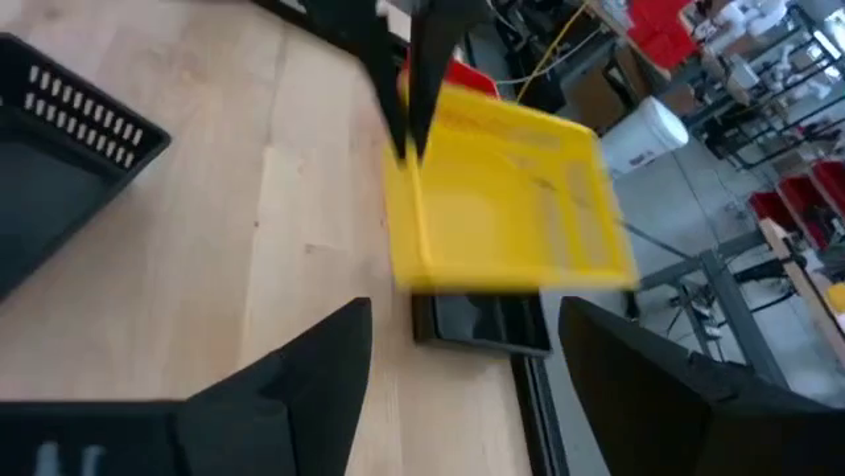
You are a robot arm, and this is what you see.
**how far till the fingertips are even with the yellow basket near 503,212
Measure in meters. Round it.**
0.19 meters

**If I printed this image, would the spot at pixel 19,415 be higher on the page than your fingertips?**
no

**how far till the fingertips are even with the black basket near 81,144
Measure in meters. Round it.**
0.21 meters

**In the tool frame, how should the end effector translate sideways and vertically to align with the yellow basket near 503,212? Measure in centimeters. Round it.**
right: 4 centimeters; down: 3 centimeters

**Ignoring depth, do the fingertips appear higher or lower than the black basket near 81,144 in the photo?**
lower

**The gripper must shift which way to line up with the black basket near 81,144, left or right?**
left

